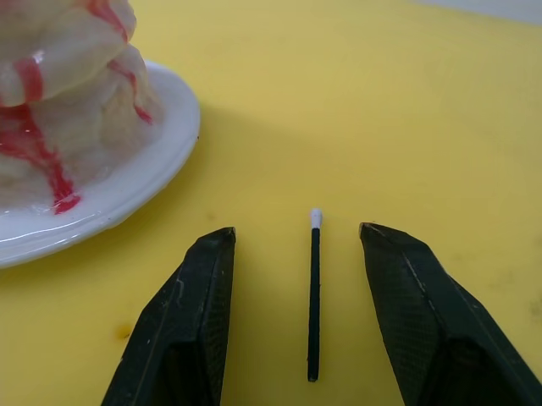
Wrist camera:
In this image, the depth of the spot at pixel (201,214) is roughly 11.2 centimetres.
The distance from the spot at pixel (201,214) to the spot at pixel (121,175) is 2.8 centimetres.
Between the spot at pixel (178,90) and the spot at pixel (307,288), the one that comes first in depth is the spot at pixel (307,288).
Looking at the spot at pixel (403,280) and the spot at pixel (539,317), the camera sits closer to the spot at pixel (403,280).
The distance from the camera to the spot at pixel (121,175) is 10.2 centimetres.
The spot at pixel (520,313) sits 9.2 centimetres from the camera.
